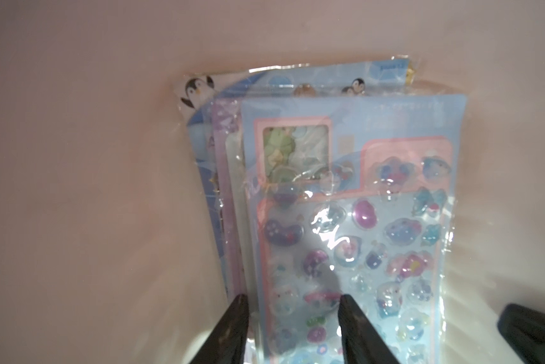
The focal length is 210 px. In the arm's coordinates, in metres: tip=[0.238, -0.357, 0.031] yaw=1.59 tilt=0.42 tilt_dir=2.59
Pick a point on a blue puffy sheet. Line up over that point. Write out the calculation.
Blue puffy sheet: at (398, 231)
Going straight down, the gripper lands at: (287, 296)
Gap right in the picture ≈ 0.058 m
Gap up in the picture ≈ 0.027 m
Picture right, in the arm's axes = (cos(yaw), sin(yaw)) = (cos(1.59), sin(1.59)) = (-0.019, 1.000)
Picture up, in the arm's axes = (-sin(yaw), cos(yaw)) = (-1.000, -0.019)
Move = gap right × picture right + gap up × picture up = 0.058 × (-0.019, 1.000) + 0.027 × (-1.000, -0.019) = (-0.028, 0.057) m
Goal = tip + move = (0.238, -0.357) + (-0.028, 0.057) = (0.210, -0.300) m
Distance to move = √((-0.028)² + 0.057²) = 0.064 m
Lined up to begin with (within 0.02 m)? 0.064 ≥ 0.02, so no
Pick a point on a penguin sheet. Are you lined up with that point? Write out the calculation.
Penguin sheet: at (197, 89)
Going straight down, the gripper lands at: (287, 296)
Gap right in the picture ≈ -0.036 m
Gap up in the picture ≈ 0.089 m
Picture right, in the arm's axes = (cos(yaw), sin(yaw)) = (cos(1.59), sin(1.59)) = (-0.019, 1.000)
Picture up, in the arm's axes = (-sin(yaw), cos(yaw)) = (-1.000, -0.019)
Move = gap right × picture right + gap up × picture up = -0.036 × (-0.019, 1.000) + 0.089 × (-1.000, -0.019) = (-0.088, -0.038) m
Goal = tip + move = (0.238, -0.357) + (-0.088, -0.038) = (0.150, -0.395) m
Distance to move = √((-0.088)² + (-0.038)²) = 0.096 m
Lined up (within 0.02 m)? 0.096 ≥ 0.02, so no
